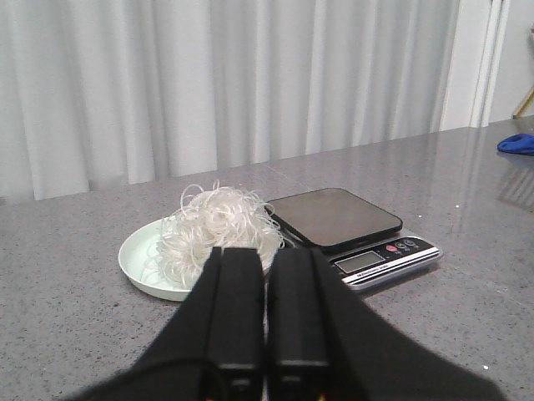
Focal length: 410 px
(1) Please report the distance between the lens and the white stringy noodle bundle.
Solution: 42.3 centimeters.
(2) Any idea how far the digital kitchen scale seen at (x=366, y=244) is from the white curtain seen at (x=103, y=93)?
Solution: 48.3 centimeters.
